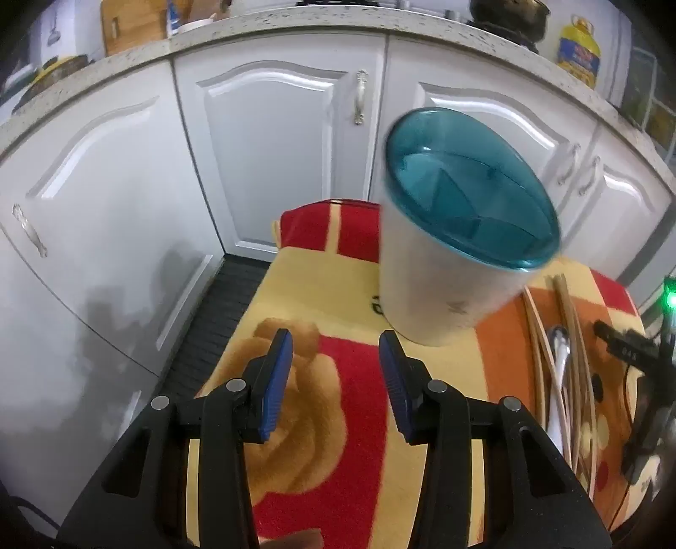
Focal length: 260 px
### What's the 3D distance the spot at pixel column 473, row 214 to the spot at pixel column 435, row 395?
The spot at pixel column 435, row 395 lies at a distance from the spot at pixel column 473, row 214 of about 5.7 inches.

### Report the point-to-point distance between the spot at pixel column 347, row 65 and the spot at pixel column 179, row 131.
The real-world distance between the spot at pixel column 347, row 65 and the spot at pixel column 179, row 131 is approximately 16.2 inches.

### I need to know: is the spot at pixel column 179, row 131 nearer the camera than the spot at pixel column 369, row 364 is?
no

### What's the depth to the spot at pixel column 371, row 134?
The distance between the lens and the spot at pixel column 371, row 134 is 16.6 inches.

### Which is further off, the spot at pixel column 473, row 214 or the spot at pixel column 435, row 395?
When the spot at pixel column 473, row 214 and the spot at pixel column 435, row 395 are compared by camera distance, the farther is the spot at pixel column 473, row 214.

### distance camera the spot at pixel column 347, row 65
The z-distance from the camera to the spot at pixel column 347, row 65 is 12.6 inches.

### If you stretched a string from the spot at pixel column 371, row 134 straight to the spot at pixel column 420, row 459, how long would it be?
Straight-line distance, the spot at pixel column 371, row 134 to the spot at pixel column 420, row 459: 18.7 inches.

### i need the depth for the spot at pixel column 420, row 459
Seen from the camera, the spot at pixel column 420, row 459 lies at a depth of 5.3 inches.

